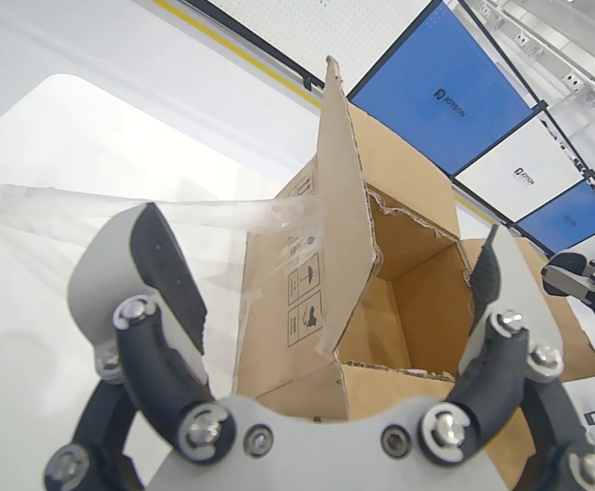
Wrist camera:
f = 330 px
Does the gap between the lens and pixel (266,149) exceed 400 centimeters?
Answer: no
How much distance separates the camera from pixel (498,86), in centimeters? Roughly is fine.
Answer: about 235 centimeters
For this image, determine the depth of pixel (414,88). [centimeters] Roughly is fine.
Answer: about 239 centimeters
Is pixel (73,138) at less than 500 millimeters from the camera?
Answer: yes
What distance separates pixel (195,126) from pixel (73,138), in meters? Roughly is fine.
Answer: about 1.17 meters
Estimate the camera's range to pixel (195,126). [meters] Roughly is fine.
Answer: about 1.47 meters
